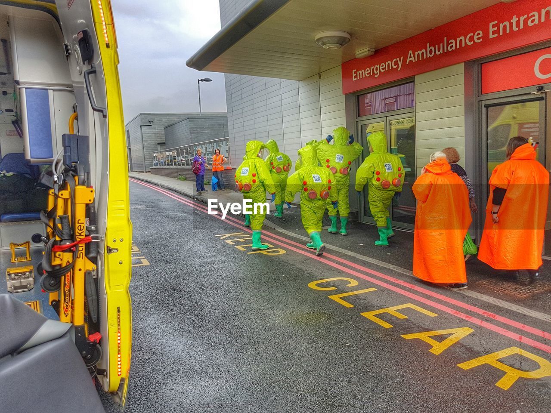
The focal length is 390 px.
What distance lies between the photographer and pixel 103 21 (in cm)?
239

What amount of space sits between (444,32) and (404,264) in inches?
167

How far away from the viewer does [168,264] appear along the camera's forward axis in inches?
266

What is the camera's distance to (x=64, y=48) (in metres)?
2.94

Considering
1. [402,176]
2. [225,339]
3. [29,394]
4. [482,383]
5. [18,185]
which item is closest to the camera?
[29,394]

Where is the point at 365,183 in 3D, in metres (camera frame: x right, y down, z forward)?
(1.67, -0.44, 7.29)

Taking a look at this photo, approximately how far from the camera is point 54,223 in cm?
274

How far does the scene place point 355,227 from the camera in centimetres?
938

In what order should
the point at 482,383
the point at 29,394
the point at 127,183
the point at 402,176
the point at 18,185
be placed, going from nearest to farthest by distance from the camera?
the point at 29,394
the point at 127,183
the point at 482,383
the point at 18,185
the point at 402,176

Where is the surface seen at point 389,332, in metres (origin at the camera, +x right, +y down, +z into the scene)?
(1.15, 1.28, 3.97)

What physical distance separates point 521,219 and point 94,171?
193 inches

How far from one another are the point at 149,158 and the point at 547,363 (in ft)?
131

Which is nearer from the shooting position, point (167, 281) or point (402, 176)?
point (167, 281)

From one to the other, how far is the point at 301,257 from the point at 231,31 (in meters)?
4.58

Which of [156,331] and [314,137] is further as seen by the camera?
[314,137]

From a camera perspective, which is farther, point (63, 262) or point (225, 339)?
point (225, 339)

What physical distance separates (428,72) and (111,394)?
7.34 meters

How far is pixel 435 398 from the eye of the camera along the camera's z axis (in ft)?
9.48

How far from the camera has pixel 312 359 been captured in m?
3.50

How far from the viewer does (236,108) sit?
1648 cm

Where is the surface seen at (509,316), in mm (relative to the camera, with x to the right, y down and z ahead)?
(2521, 1190, 4227)

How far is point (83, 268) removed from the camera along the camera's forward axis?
2.63m

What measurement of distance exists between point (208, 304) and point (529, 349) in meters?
3.41
